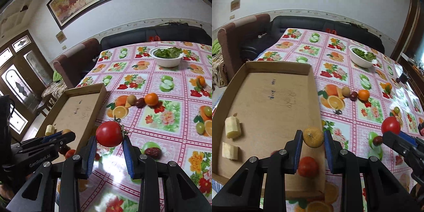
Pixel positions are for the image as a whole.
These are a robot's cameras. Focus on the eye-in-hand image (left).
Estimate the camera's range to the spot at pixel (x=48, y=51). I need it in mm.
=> 2445 millimetres
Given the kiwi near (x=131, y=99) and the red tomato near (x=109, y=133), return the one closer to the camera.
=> the red tomato
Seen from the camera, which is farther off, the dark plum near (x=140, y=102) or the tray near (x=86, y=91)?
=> the tray
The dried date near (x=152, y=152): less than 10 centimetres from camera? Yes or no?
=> no
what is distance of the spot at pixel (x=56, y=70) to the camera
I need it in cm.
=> 129.8 centimetres
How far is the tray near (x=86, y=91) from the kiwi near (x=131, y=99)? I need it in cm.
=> 19.5 centimetres
